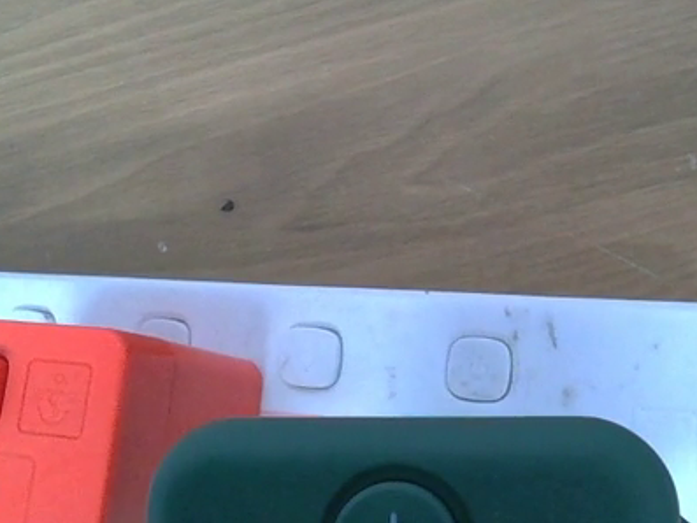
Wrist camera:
measured depth of point (318, 279)	0.207m.
distance from point (79, 376) to point (638, 350)	0.114m.
depth to point (446, 176)	0.203m.
